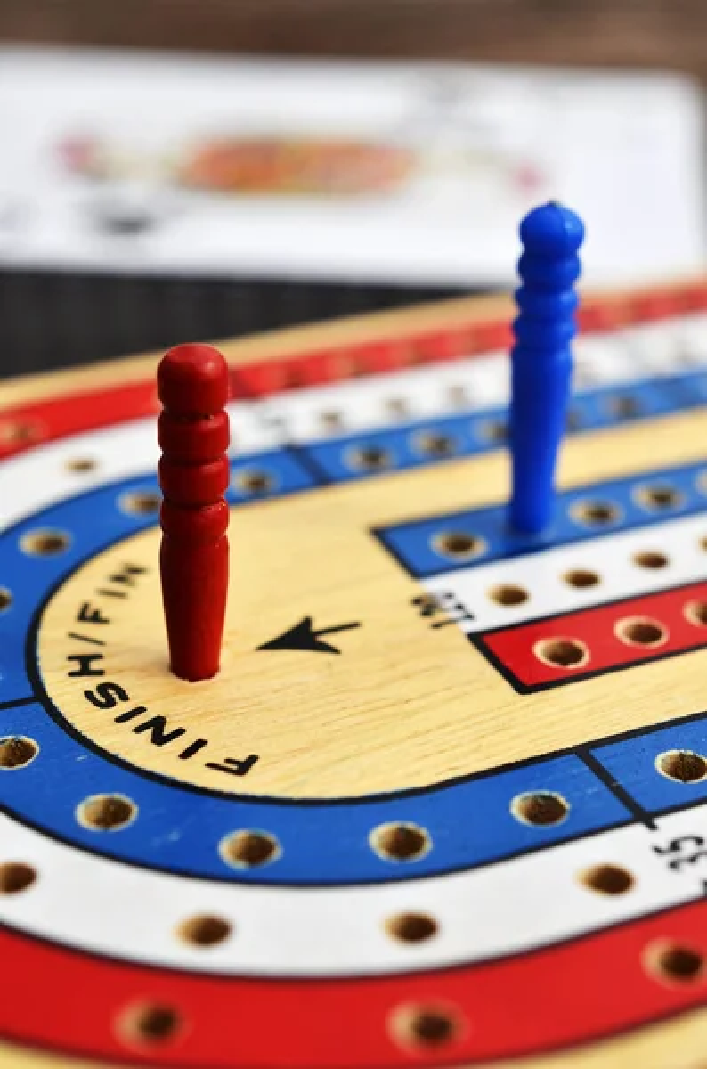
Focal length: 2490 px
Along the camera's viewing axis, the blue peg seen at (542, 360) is 23.5 cm out.
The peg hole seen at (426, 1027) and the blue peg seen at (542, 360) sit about 7.3 cm from each other.
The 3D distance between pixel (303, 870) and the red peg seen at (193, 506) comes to 3.2 cm.
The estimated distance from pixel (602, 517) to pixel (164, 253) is 11.7 cm.
